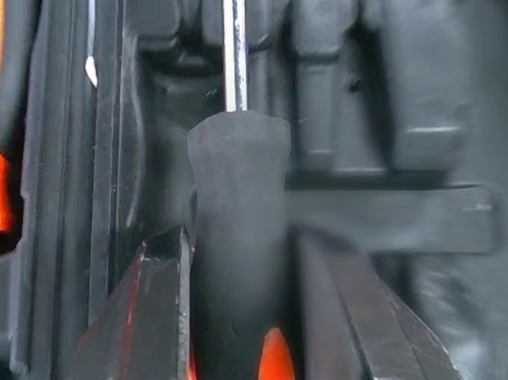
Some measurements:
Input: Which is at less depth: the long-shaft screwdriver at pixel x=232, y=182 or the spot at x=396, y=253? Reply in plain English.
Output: The long-shaft screwdriver at pixel x=232, y=182 is the nearer one.
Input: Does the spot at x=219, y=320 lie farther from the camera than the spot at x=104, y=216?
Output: No
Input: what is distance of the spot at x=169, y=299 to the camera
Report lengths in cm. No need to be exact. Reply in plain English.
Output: It's about 7 cm away.
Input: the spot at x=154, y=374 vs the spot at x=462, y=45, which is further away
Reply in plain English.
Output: I'd go with the spot at x=462, y=45.
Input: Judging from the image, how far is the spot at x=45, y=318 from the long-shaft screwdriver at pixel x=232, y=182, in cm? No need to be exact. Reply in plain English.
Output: Looks like 5 cm.
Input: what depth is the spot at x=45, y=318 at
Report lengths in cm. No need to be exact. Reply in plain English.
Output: I'd say 9 cm.
